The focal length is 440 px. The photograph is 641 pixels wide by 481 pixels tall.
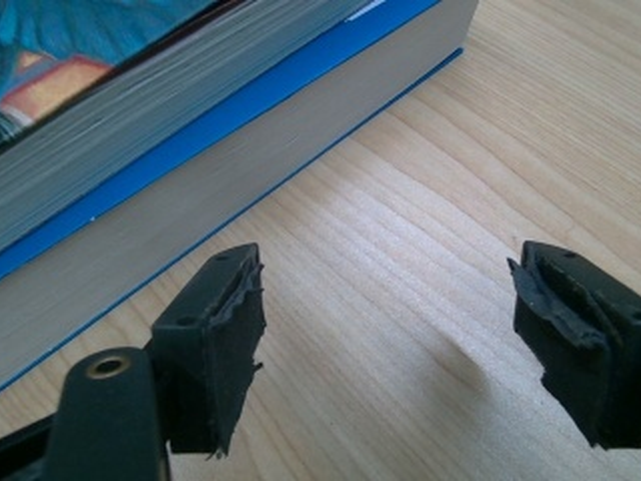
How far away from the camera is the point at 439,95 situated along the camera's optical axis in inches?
6.54

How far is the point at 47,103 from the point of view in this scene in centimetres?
8.4

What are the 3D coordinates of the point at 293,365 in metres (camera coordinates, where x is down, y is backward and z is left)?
(0.033, -0.114, 0.007)

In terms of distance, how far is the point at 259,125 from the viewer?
0.377ft

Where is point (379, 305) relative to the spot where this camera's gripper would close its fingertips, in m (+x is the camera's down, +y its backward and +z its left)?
(0.012, -0.012, 0.001)

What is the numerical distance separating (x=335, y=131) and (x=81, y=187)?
7.9cm

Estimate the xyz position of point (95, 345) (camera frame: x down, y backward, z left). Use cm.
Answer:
(2.7, -11.6, 5.8)

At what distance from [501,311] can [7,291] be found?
120 mm

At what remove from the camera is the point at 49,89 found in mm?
86

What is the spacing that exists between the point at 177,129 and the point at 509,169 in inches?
4.29

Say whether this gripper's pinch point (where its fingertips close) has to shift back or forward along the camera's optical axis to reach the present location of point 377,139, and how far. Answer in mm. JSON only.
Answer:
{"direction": "forward", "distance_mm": 43}

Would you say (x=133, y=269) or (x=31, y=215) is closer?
(x=31, y=215)

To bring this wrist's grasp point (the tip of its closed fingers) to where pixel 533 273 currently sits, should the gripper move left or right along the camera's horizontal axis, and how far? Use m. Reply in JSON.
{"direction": "right", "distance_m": 0.027}

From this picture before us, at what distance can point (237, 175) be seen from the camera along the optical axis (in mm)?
122

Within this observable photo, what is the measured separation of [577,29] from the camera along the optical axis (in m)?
0.190

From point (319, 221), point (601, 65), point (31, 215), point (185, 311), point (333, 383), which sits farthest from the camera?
point (601, 65)

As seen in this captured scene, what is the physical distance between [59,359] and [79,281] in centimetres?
2.4

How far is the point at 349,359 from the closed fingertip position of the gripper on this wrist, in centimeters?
2.7

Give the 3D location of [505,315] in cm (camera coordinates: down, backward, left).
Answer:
(2.2, -12.2, -5.4)

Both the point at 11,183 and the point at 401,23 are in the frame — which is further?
the point at 401,23

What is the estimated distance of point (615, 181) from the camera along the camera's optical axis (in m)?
0.147

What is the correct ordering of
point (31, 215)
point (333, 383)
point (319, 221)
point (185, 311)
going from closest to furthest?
point (185, 311) < point (31, 215) < point (333, 383) < point (319, 221)

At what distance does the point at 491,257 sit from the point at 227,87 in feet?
0.295

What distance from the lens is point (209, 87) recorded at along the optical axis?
0.107 m

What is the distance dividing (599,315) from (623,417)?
1.6cm

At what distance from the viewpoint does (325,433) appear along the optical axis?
0.106m

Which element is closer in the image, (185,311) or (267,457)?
(185,311)
